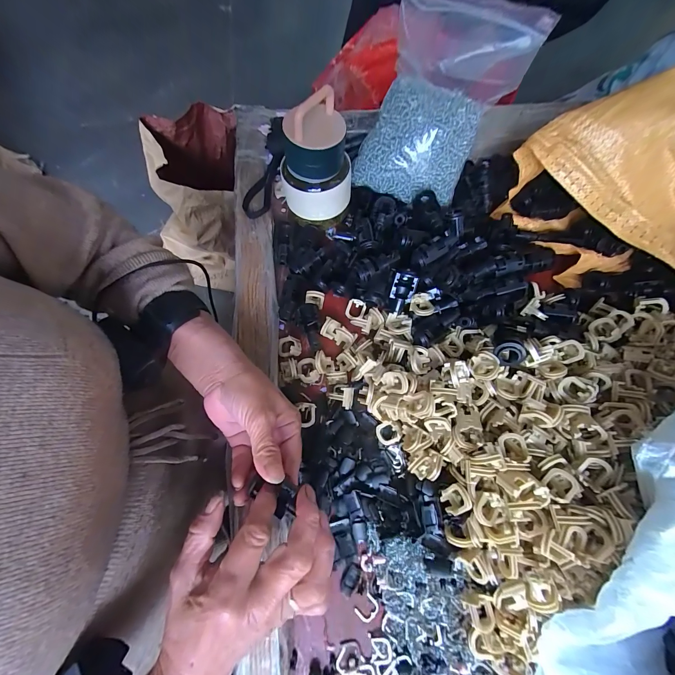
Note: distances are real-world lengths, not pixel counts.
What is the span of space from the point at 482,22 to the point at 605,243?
0.906ft

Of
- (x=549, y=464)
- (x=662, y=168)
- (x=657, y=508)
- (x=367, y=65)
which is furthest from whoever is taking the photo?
(x=367, y=65)

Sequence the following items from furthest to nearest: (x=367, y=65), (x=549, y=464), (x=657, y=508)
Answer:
(x=367, y=65) > (x=549, y=464) > (x=657, y=508)

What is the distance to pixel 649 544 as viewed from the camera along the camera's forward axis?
19.0 centimetres

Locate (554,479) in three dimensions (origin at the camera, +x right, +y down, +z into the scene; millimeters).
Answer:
(181, 118, 244)

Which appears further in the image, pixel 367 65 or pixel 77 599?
pixel 367 65

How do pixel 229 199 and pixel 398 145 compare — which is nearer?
pixel 398 145

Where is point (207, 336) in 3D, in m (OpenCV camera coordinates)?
(-0.116, -0.001, 0.261)

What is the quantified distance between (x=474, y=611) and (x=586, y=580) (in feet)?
0.303

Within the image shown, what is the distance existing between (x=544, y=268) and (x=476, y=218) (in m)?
0.105

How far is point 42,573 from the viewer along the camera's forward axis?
141 millimetres

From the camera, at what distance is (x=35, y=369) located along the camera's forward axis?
0.161m

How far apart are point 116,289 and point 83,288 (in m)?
0.028

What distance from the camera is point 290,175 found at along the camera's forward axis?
1.033 ft

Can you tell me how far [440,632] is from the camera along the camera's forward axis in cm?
25.3

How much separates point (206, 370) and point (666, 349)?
0.440m

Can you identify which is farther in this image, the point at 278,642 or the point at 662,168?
the point at 662,168

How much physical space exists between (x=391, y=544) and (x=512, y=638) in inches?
4.47

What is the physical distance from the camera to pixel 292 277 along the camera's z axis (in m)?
0.339

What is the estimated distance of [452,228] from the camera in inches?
12.66

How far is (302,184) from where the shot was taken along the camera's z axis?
313 millimetres

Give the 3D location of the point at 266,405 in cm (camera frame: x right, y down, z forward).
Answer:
(-5.7, 5.4, 23.5)

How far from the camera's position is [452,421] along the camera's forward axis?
11.02 inches
